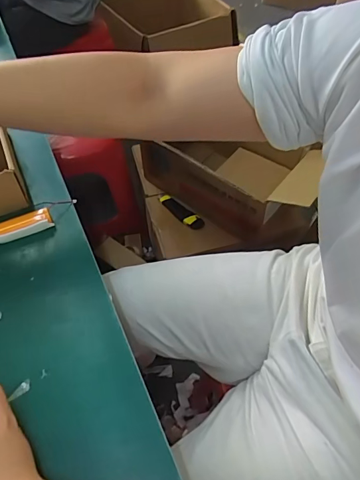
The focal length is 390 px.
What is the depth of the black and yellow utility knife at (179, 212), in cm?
102.9
